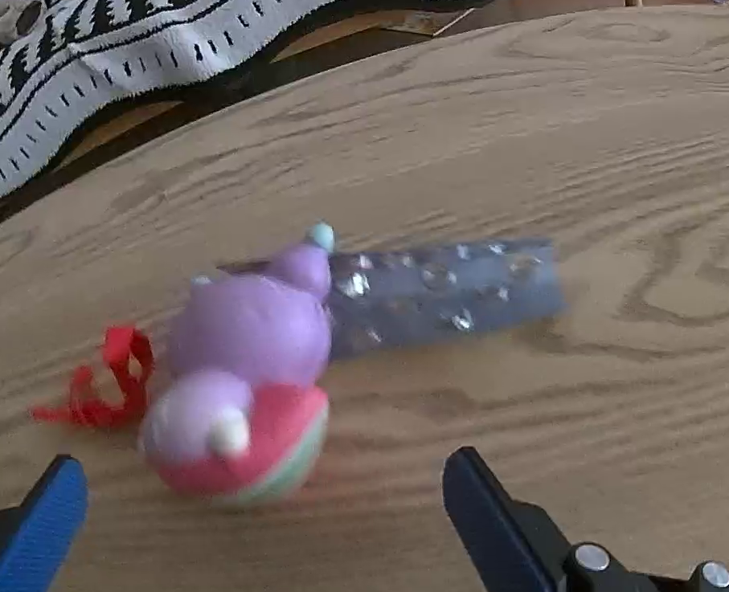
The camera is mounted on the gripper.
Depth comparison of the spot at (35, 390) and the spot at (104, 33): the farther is the spot at (104, 33).
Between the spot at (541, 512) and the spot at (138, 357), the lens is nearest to the spot at (541, 512).
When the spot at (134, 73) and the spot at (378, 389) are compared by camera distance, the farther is the spot at (134, 73).
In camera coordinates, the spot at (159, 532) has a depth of 13.5 cm.
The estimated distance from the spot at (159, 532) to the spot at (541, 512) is 11.7 cm.
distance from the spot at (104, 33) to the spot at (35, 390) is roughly 63.9 cm
